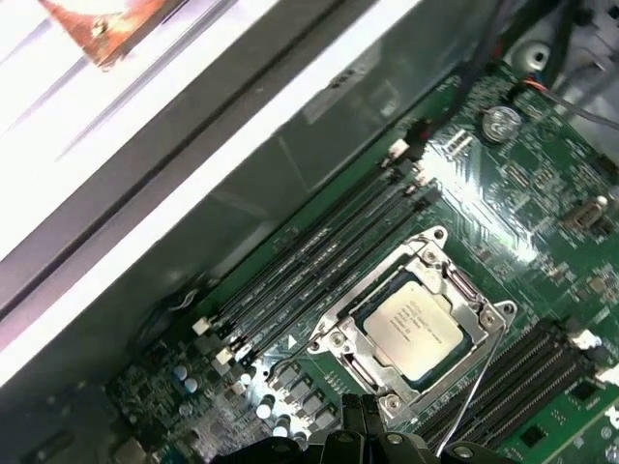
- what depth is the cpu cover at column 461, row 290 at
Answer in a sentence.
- Measured from the camera, the cpu cover at column 461, row 290 is 20.7 centimeters away.
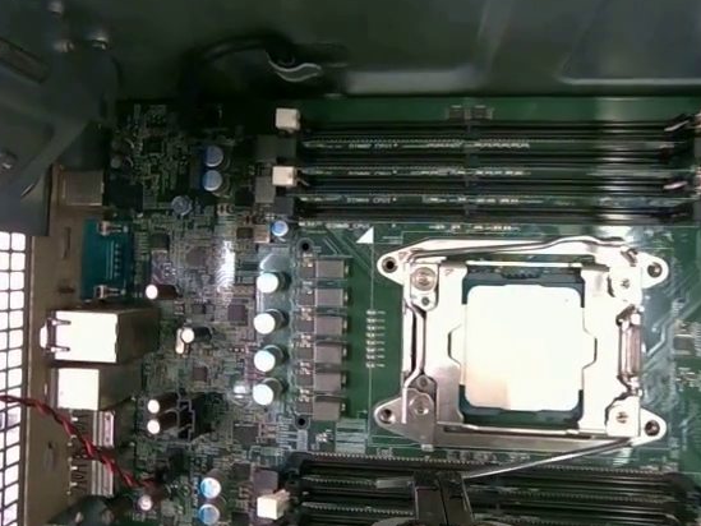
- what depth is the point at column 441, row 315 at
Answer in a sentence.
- Measured from the camera, the point at column 441, row 315 is 17.9 centimeters away.
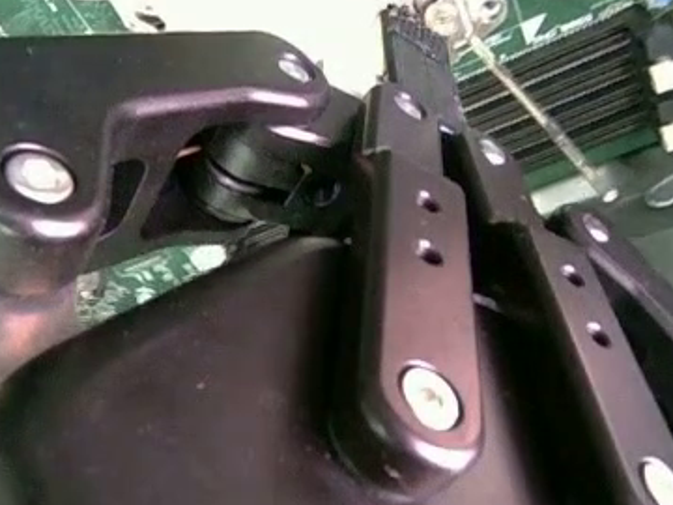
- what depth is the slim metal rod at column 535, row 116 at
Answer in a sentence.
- Measured from the camera, the slim metal rod at column 535, row 116 is 22.3 centimeters away.
